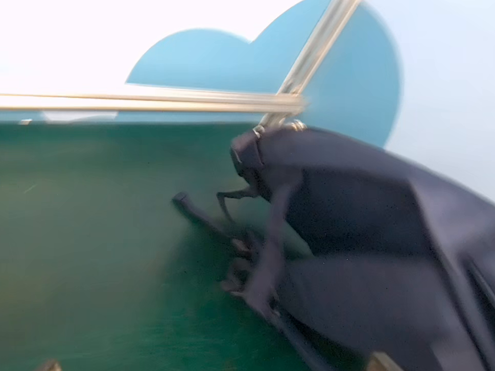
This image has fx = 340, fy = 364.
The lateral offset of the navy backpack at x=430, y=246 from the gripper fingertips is 0.150 m right.
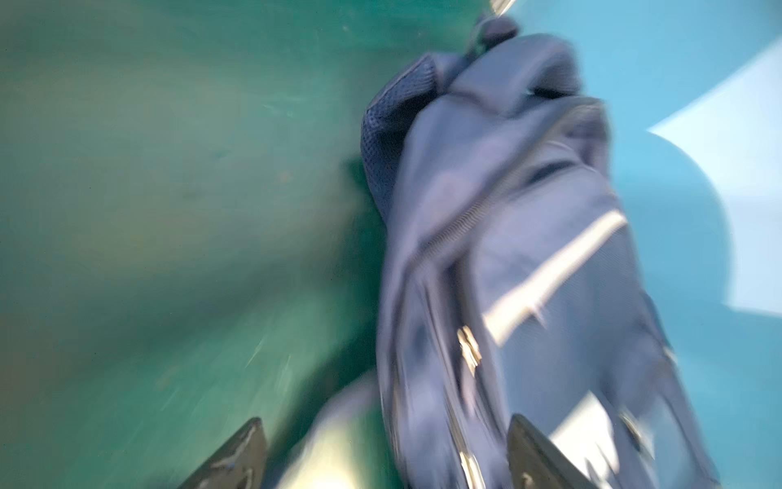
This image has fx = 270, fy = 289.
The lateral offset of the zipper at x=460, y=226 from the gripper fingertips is 0.038 m right.
